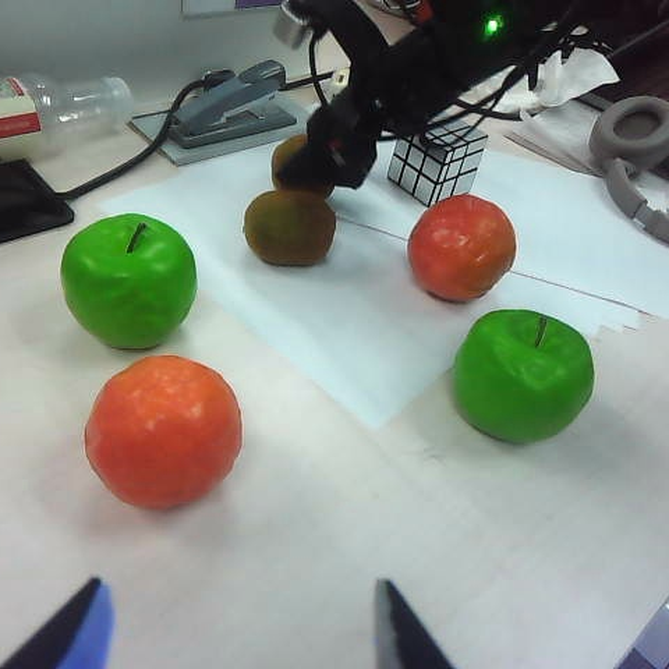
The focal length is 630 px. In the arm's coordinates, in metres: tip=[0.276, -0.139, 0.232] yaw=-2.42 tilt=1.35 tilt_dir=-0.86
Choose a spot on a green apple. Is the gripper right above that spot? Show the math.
Green apple: at (127, 268)
Where the gripper would land: below the picture
Offset right in the picture ≈ -0.088 m
Offset up in the picture ≈ 0.250 m
Picture right, in the arm's axes = (cos(yaw), sin(yaw)) = (cos(-2.42), sin(-2.42)) = (-0.751, -0.661)
Picture up, in the arm's axes = (-sin(yaw), cos(yaw)) = (0.661, -0.751)
Move = offset right · picture right + offset up · picture up = -0.088 · (-0.751, -0.661) + 0.250 · (0.661, -0.751) = (0.231, -0.130) m
Goal = tip + move = (0.276, -0.139) + (0.231, -0.130) = (0.507, -0.269) m
Length of the move = √(0.231² + (-0.130)²) = 0.265 m
Lined up (within 0.02 m)? 0.265 ≥ 0.02, so no
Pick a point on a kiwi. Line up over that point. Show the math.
Kiwi: at (287, 223)
Where the gripper would land: below the picture
Offset right in the picture ≈ 0.003 m
Offset up in the picture ≈ 0.356 m
Picture right, in the arm's axes = (cos(yaw), sin(yaw)) = (cos(-2.42), sin(-2.42)) = (-0.751, -0.661)
Picture up, in the arm's axes = (-sin(yaw), cos(yaw)) = (0.661, -0.751)
Move = offset right · picture right + offset up · picture up = 0.003 · (-0.751, -0.661) + 0.356 · (0.661, -0.751) = (0.233, -0.269) m
Goal = tip + move = (0.276, -0.139) + (0.233, -0.269) = (0.509, -0.408) m
Length of the move = √(0.233² + (-0.269)²) = 0.356 m
Lined up to begin with (within 0.02 m)? 0.356 ≥ 0.02, so no
